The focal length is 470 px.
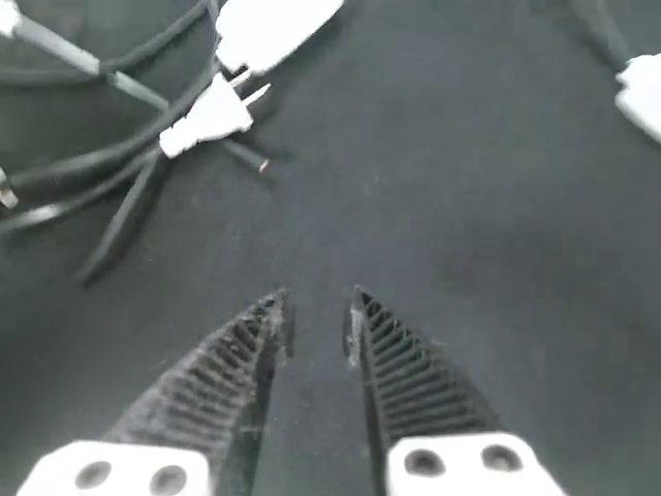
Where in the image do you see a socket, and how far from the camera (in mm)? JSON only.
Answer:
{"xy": [274, 25], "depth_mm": 192}

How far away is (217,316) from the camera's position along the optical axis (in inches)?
9.28

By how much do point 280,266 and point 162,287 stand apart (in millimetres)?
58

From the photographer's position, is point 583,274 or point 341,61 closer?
point 341,61

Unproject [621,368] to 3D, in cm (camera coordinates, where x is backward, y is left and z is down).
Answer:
(-25.9, -16.4, 7.0)

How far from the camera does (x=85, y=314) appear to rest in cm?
23.1

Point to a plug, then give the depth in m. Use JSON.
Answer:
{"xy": [212, 116], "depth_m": 0.208}

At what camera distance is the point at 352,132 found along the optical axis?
0.22 meters

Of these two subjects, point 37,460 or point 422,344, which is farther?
point 37,460

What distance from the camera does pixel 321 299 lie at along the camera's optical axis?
0.24 m

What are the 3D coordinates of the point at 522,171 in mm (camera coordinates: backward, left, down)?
(-231, -97, -34)

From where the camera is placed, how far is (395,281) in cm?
23.9

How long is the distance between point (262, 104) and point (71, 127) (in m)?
0.09

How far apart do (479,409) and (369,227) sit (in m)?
0.15

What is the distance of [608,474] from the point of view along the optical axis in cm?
27.5

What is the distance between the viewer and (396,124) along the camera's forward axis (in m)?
0.22

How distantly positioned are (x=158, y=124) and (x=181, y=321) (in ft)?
0.31

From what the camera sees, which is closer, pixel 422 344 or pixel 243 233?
pixel 422 344

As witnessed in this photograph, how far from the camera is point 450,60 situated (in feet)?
0.71
